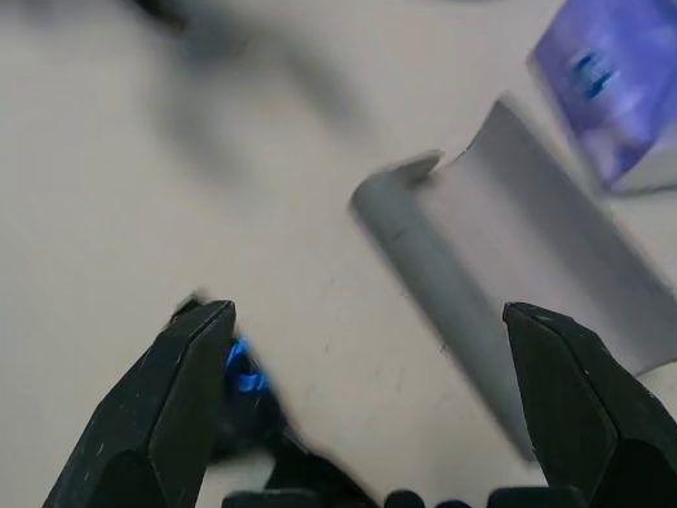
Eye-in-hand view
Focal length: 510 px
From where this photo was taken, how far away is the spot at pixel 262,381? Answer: 8.1 inches
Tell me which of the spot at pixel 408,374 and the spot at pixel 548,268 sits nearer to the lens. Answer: The spot at pixel 408,374
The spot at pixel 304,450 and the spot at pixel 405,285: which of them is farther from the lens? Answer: The spot at pixel 405,285
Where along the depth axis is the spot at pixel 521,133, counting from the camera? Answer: 10.2 inches
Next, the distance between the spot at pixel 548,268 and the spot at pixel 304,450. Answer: 6.4 inches
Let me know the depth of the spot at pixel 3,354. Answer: 7.9 inches
